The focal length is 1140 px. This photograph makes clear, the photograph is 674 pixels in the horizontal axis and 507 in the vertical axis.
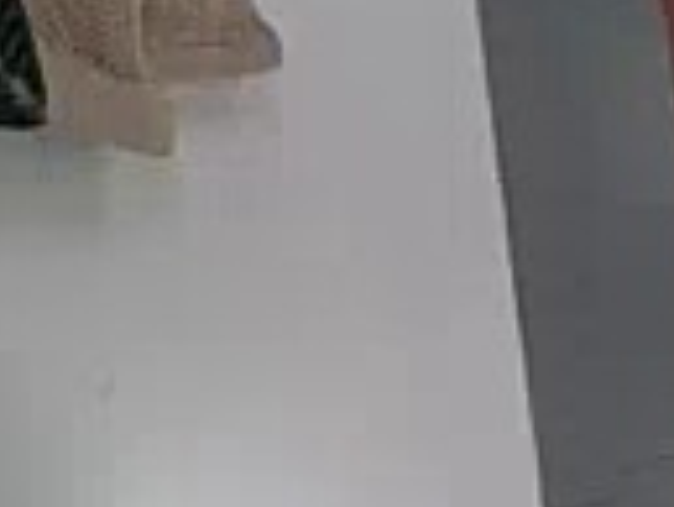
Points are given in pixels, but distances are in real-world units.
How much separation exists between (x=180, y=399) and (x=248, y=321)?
0.031 meters

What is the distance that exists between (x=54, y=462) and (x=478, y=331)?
0.150 metres

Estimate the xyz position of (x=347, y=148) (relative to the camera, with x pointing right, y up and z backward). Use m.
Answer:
(0.004, 0.030, -0.346)

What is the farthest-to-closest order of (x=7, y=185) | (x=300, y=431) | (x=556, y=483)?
(x=556, y=483), (x=300, y=431), (x=7, y=185)

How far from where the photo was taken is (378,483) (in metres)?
0.328

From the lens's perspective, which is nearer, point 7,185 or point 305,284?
point 7,185

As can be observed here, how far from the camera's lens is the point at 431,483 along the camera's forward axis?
34.1 cm

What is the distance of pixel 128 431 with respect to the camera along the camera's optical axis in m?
0.280

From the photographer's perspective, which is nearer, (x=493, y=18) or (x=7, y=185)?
(x=7, y=185)

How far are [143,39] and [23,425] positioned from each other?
9.9cm

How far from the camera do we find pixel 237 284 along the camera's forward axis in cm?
31.1

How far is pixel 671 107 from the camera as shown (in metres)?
2.027

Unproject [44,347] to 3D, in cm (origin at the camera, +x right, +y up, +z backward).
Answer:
(-6.6, -2.2, -27.1)

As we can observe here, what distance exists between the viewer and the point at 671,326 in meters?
1.899

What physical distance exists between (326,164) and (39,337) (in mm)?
105

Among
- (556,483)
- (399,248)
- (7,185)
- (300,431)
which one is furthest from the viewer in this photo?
(556,483)

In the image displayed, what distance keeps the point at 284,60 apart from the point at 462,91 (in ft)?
0.240

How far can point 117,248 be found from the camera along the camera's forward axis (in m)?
0.290

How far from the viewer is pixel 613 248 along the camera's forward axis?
5.984 feet

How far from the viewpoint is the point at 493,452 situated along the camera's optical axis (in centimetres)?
36.1

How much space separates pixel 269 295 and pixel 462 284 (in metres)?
0.077

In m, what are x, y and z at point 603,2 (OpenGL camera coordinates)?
(0.453, 0.421, -1.933)
